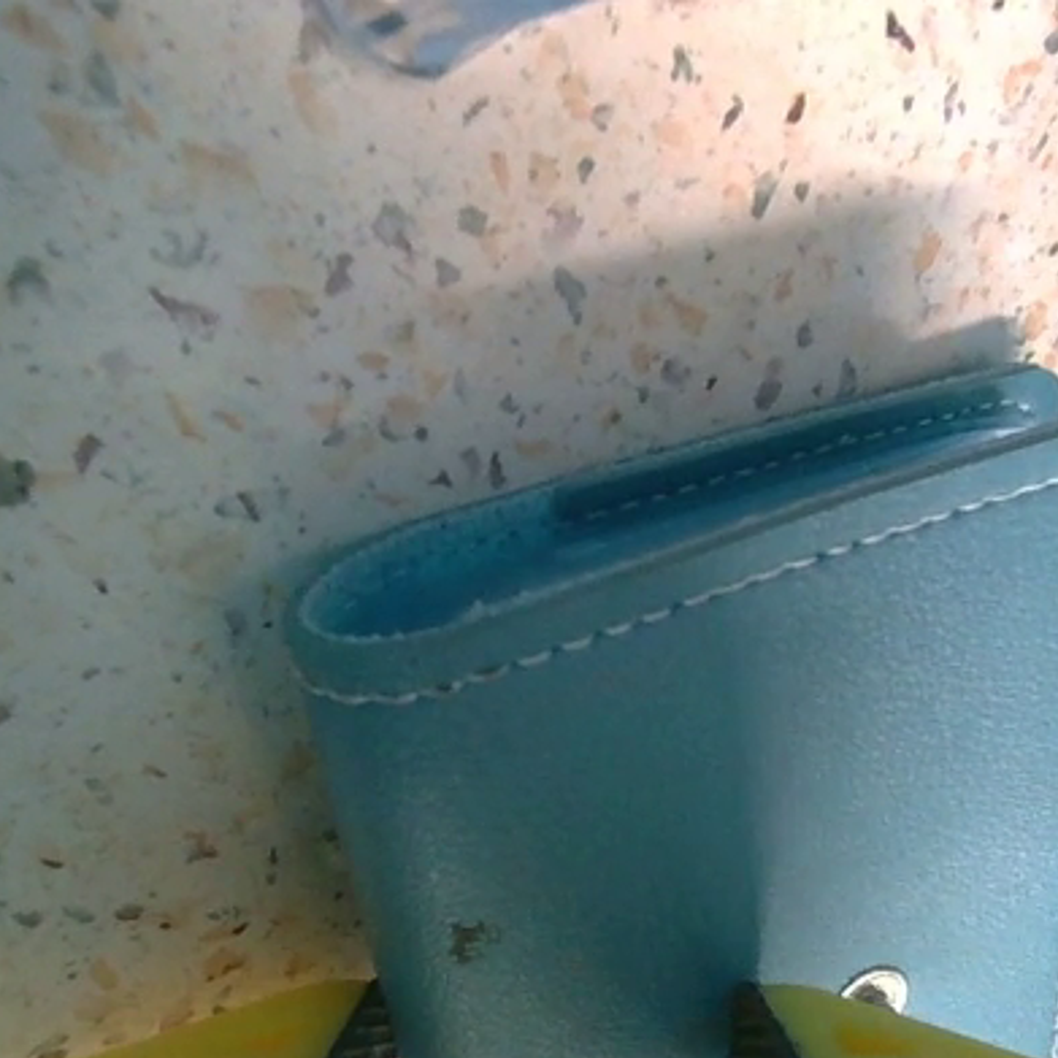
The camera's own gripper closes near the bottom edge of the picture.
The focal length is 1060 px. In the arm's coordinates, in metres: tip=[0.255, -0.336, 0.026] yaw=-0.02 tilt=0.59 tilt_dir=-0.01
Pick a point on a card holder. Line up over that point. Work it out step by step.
Card holder: at (767, 704)
Spot straight below the gripper: (563, 1034)
Error right in the image: about 0.013 m
Error up in the image: about 0.033 m
Image right, in the arm's axes = (cos(yaw), sin(yaw)) = (cos(-0.02), sin(-0.02)) = (1.000, -0.020)
Image up, in the arm's axes = (-sin(yaw), cos(yaw)) = (0.020, 1.000)
Move = error right * image right + error up * image up = 0.013 * (1.000, -0.020) + 0.033 * (0.020, 1.000) = (0.014, 0.033) m
New position = tip + move = (0.255, -0.336) + (0.014, 0.033) = (0.269, -0.303) m
Length of the move = sqrt(0.014^2 + 0.033^2) = 0.036 m
Lined up already (within 0.02 m)? 0.036 >= 0.02, so no
